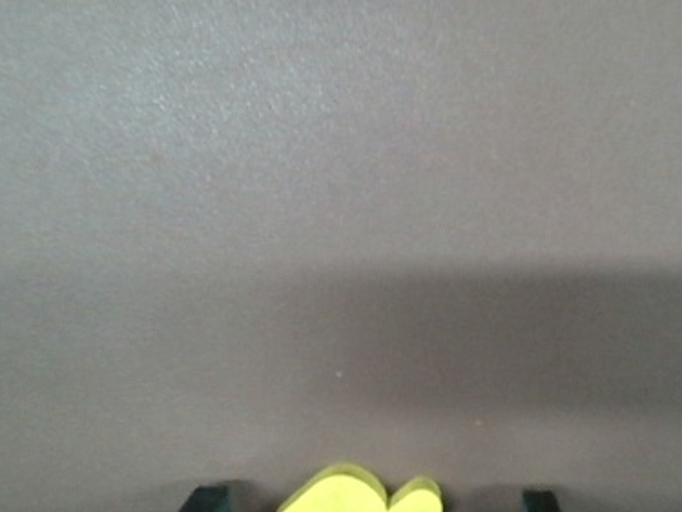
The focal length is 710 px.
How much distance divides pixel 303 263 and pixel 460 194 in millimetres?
37

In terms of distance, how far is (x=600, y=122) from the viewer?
0.474 feet

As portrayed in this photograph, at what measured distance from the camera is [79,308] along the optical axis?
16.2cm

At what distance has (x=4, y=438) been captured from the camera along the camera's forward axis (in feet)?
0.548

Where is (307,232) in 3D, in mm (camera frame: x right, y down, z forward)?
(-7, -5, 155)

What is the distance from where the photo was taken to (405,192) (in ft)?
0.496

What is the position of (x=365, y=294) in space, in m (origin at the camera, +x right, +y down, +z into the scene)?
(0.006, 0.008, 0.154)

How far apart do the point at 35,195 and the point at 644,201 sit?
13.2cm

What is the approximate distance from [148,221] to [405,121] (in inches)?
2.35

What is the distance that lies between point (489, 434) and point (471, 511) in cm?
1.8

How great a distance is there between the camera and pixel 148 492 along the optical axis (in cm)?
16.3

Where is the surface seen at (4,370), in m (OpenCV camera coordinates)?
(-0.074, 0.026, 0.166)

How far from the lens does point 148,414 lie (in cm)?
16.2

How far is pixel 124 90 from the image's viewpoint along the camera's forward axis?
15.8cm

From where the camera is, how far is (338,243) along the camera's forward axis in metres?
0.154

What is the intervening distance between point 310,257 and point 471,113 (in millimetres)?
46

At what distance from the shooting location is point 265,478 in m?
0.160

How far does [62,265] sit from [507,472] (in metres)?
0.108
